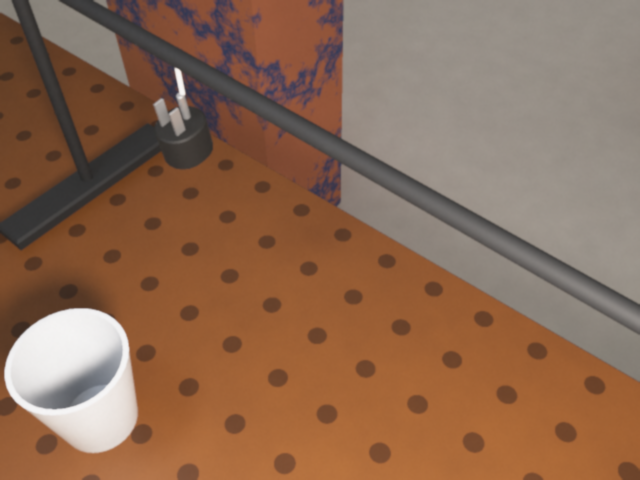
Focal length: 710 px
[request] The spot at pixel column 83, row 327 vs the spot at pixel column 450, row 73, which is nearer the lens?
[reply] spot at pixel column 83, row 327
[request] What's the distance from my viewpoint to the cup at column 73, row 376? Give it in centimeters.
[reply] 46.8
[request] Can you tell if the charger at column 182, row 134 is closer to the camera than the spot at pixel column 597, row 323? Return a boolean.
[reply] true
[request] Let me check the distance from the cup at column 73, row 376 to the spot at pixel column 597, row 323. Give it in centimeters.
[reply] 139.0
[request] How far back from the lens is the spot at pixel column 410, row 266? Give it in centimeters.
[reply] 55.0
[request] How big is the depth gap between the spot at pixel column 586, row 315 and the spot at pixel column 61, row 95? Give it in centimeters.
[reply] 109.1
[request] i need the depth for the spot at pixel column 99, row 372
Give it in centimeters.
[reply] 47.4
